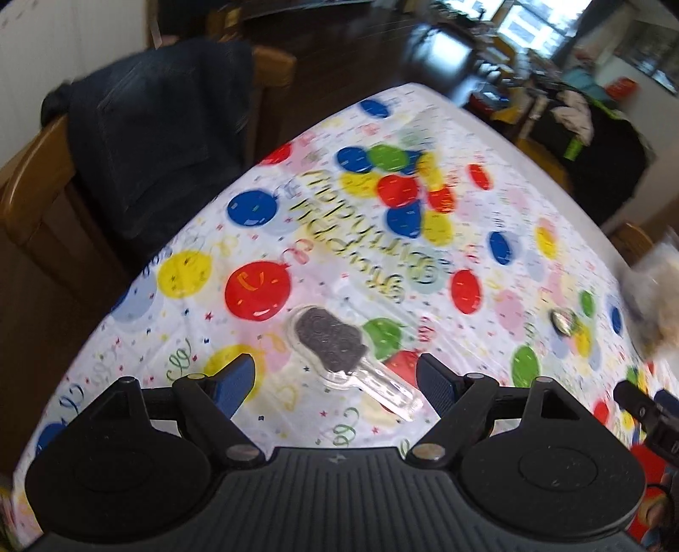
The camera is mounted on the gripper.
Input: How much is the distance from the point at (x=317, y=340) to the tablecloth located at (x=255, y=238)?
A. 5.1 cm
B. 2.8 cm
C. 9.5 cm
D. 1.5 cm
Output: C.
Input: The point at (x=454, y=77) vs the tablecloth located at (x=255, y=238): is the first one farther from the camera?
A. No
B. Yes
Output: B.
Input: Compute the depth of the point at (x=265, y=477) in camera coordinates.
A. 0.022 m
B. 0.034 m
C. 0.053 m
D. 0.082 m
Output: C.
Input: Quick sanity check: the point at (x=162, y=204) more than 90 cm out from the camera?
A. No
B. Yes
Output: A.
